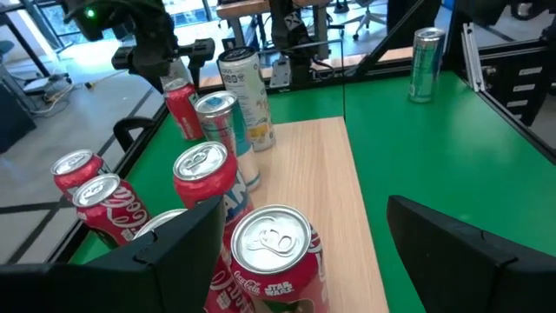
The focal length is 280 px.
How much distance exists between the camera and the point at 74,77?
13.305 ft

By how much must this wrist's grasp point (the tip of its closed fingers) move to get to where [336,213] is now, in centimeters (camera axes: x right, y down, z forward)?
(6.0, 4.9, 24.5)

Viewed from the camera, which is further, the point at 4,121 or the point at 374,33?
the point at 374,33

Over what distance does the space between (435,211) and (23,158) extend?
3.522m

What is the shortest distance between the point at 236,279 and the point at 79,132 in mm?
3376

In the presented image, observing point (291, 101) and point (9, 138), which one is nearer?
point (291, 101)

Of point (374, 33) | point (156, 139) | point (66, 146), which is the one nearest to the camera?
point (156, 139)

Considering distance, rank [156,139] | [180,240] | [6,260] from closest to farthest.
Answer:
[180,240], [156,139], [6,260]

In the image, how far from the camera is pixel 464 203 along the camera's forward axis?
387mm

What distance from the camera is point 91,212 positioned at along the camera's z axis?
319 millimetres

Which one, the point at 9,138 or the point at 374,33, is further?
the point at 374,33

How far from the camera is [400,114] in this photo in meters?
0.585

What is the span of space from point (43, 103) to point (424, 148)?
4.547 meters

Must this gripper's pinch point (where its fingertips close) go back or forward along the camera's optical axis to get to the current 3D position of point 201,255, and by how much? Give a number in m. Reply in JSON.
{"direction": "back", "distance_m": 0.028}

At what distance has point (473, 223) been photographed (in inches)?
14.19

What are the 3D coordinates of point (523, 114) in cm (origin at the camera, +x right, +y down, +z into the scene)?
(67.2, -12.3, 76.9)

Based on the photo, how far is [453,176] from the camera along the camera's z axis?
42.9 cm

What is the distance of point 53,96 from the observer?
11.885 feet

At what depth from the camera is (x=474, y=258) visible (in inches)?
2.55

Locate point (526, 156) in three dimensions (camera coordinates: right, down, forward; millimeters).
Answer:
(387, -3, 437)

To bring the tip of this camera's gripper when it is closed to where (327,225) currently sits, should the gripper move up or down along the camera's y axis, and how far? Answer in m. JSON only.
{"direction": "down", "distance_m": 0.062}

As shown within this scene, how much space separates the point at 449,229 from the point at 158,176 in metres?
0.550

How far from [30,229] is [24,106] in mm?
2109

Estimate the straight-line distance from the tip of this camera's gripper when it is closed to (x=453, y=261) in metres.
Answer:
0.052

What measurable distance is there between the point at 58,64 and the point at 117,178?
5533 millimetres

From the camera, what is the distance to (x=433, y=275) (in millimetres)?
80

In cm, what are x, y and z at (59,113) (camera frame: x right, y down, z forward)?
(-265.3, -54.6, 333.4)
